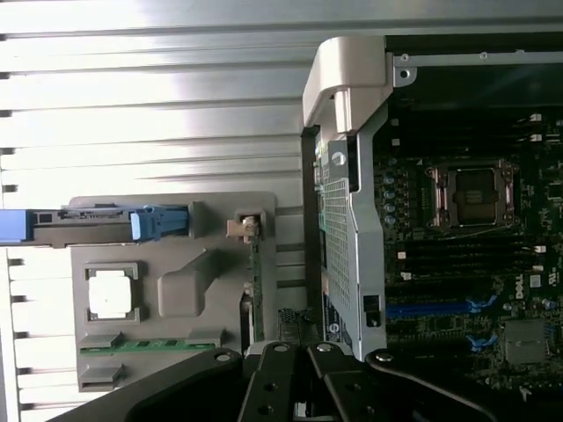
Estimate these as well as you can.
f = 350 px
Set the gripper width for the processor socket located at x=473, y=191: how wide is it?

My estimate is 8.5 centimeters.

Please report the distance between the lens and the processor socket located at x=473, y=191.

About 36.3 centimeters.

